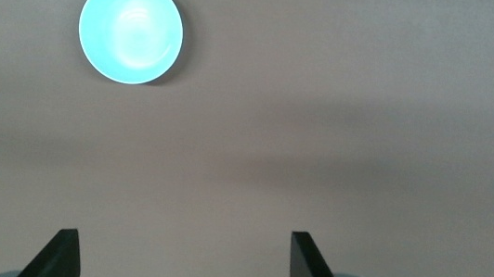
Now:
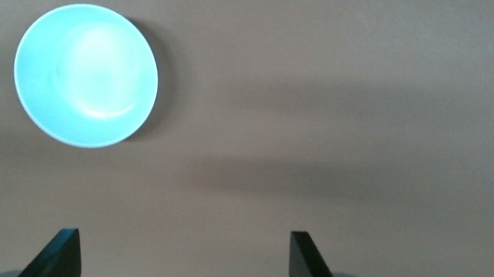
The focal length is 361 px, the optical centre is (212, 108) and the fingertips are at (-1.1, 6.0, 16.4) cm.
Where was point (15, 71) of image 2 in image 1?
[79, 26]
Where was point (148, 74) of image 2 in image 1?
[173, 33]
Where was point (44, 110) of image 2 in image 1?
[96, 55]
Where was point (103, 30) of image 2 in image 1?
[142, 2]
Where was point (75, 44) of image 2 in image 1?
[121, 13]
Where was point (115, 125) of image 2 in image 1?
[147, 70]
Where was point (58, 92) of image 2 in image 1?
[106, 46]
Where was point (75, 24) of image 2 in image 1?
out of view
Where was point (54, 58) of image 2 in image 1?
[105, 22]
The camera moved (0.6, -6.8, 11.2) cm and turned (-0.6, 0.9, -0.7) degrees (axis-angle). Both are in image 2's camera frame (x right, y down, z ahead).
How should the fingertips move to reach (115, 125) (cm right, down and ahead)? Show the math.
Match in image 1: (147, 70)
Lens distortion: small
With the camera's turn undone = (147, 70) rotated by (0.6, -0.9, 0.7) degrees = (142, 65)
Shift in y = 65 - 125 = -60 px
Pixels from centre = 65 - 108 = -43 px
Depth = (focal length * move down - pixels from centre * move ahead) / shift = (361 * (-6.8) - (-43) * 11.2) / (-60) = (-2454.8 - (-481.6)) / (-60) = -1973.2 / (-60) = 32.9 cm
Right of the camera = (x - centre x) * depth / focal length = (115 - 212) * 32.9 / 361 = -8.8 cm
Down from the camera = (y - centre y) * depth / focal length = (125 - 108) * 32.9 / 361 = 1.5 cm
From the fingertips = (right, down, depth) - fingertips = (-8.8, 1.5, 32.9) - (-1.1, 6.0, 16.4) = (-7.7, -4.5, 16.5) cm
Between the fingers? no
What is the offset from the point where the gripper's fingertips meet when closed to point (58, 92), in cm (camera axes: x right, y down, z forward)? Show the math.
Match in image 1: (106, 46)
Lens distortion: small
With the camera's turn undone = (106, 46) rotated by (0.6, -0.9, 0.7) degrees = (100, 40)
Shift in y = 40 - 92 = -52 px
Pixels from centre = 40 - 108 = -68 px
Depth = (focal length * move down - pixels from centre * move ahead) / shift = (361 * (-6.8) - (-68) * 11.2) / (-52) = (-2454.8 - (-761.6)) / (-52) = -1693.2 / (-52) = 32.6 cm
Right of the camera = (x - centre x) * depth / focal length = (58 - 212) * 32.6 / 361 = -13.9 cm
Down from the camera = (y - centre y) * depth / focal length = (92 - 108) * 32.6 / 361 = -1.4 cm
From the fingertips = (right, down, depth) - fingertips = (-13.9, -1.4, 32.6) - (-1.1, 6.0, 16.4) = (-12.8, -7.4, 16.2) cm
Between the fingers? no
